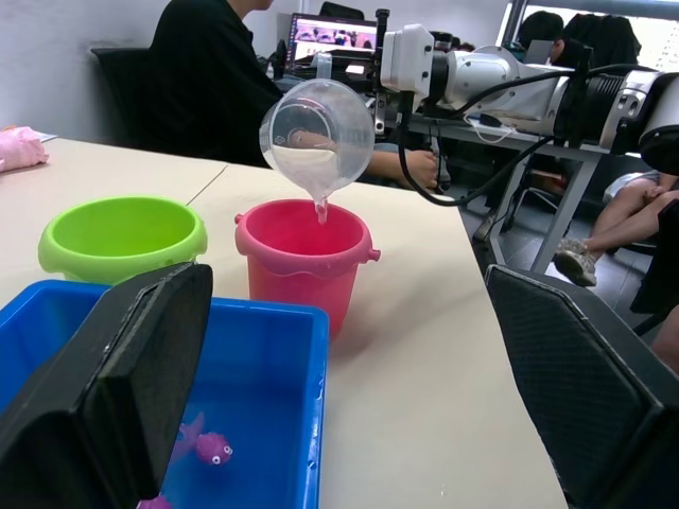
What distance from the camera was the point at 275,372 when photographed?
0.29 metres

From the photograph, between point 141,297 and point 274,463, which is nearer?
point 141,297

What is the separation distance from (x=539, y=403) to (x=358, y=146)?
297mm

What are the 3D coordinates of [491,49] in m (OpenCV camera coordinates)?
(0.144, -0.188, 0.376)

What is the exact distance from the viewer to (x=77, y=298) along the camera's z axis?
0.27 m

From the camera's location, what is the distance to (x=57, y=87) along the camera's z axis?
860 mm

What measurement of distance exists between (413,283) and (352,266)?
154 mm

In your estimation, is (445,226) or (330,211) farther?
(445,226)

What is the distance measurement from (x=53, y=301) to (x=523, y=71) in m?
0.42

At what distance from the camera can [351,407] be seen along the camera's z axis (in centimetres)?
31.4

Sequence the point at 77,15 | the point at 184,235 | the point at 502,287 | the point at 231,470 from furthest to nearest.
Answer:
1. the point at 77,15
2. the point at 184,235
3. the point at 231,470
4. the point at 502,287

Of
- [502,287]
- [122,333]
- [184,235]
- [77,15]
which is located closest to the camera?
[122,333]

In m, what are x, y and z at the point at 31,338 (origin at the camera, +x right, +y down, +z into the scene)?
(-0.189, 0.053, 0.257)

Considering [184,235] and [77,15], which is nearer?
[184,235]

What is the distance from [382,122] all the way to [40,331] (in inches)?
12.58

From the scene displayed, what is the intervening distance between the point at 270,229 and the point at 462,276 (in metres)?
0.24

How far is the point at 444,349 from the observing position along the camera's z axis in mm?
383

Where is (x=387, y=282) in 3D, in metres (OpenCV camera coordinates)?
(0.059, 0.032, 0.463)

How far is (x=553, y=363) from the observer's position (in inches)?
2.90

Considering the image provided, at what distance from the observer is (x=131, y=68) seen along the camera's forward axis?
93.9 cm

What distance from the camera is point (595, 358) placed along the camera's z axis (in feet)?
0.21

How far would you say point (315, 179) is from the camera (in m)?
0.37

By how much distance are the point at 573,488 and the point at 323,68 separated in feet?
1.25
